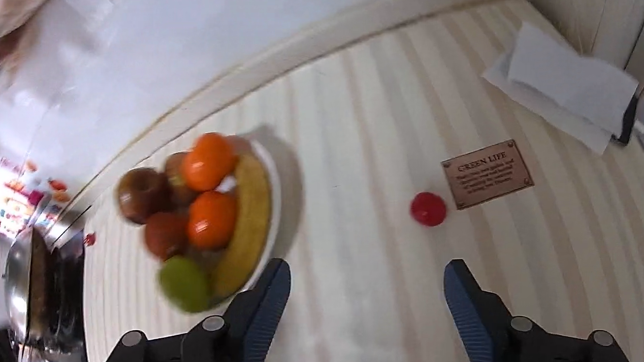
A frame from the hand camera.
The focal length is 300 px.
**Where in the image can you see a small brown plaque? Write "absent" for anything that's not in the picture.**
[487, 180]

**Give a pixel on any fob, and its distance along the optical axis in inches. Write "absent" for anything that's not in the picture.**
absent

**Find a small red fruit and give the pixel. Write "absent" for anything that's not in the picture.**
[428, 209]

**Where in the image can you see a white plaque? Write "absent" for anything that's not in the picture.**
absent

